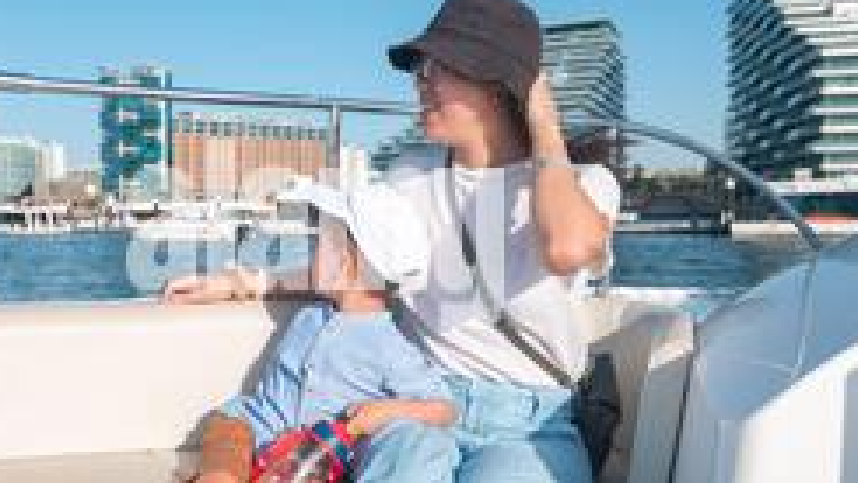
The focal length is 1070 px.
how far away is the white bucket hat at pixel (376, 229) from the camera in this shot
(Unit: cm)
about 217 centimeters
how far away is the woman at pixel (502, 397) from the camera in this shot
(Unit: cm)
about 200 centimeters
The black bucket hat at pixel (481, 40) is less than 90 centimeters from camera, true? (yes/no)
no
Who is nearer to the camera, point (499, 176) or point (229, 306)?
point (499, 176)
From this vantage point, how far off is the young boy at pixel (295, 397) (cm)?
about 214 centimeters
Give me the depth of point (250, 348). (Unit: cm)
about 257 centimeters
